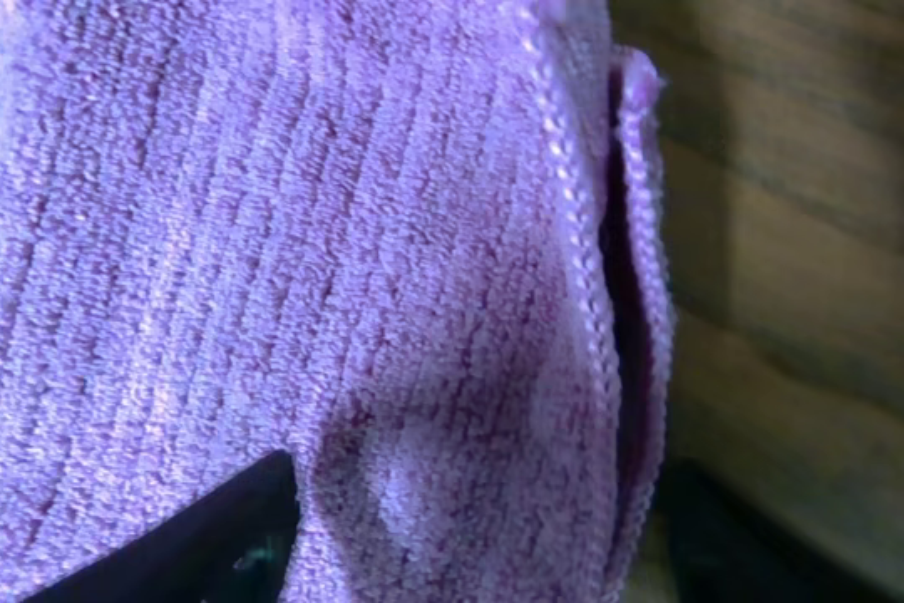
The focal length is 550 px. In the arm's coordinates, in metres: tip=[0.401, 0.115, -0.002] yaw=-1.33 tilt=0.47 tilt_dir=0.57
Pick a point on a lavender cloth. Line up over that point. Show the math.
Lavender cloth: pixel (278, 185)
Where the gripper would land: (485, 487)
Gap right in the image ≈ -0.041 m
Gap up in the image ≈ 0.057 m
Image right, in the arm's axes = (cos(yaw), sin(yaw)) = (cos(-1.33), sin(-1.33)) = (0.238, -0.971)
Image up, in the arm's axes = (-sin(yaw), cos(yaw)) = (0.971, 0.238)
Move = gap right × image right + gap up × image up = -0.041 × (0.238, -0.971) + 0.057 × (0.971, 0.238) = (0.046, 0.053) m
New position = tip + move = (0.401, 0.115) + (0.046, 0.053) = (0.447, 0.168) m
Distance to move = √(0.046² + 0.053²) = 0.070 m
Already lined up (within 0.02 m)? 0.070 ≥ 0.02, so no
